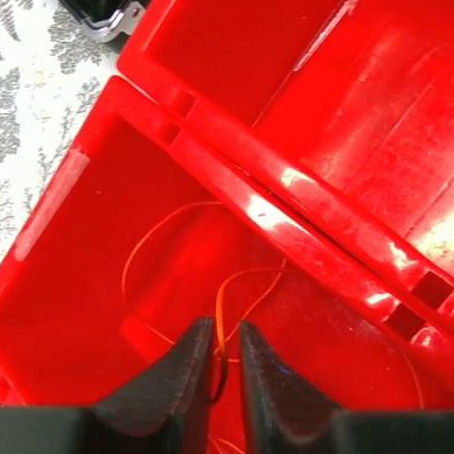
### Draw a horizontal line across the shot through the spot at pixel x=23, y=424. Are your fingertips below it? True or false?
false

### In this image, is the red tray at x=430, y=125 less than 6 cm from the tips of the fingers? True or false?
false

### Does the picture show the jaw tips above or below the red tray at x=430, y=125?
below

